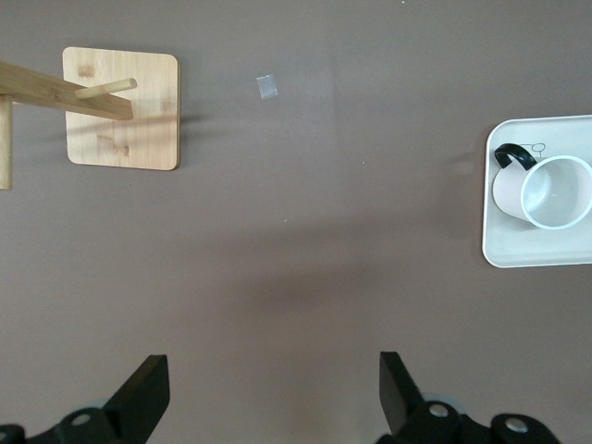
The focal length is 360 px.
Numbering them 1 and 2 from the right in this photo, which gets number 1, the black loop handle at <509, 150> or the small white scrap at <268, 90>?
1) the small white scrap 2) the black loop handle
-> 2
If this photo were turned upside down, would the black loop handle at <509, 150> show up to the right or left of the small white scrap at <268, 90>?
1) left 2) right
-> 1
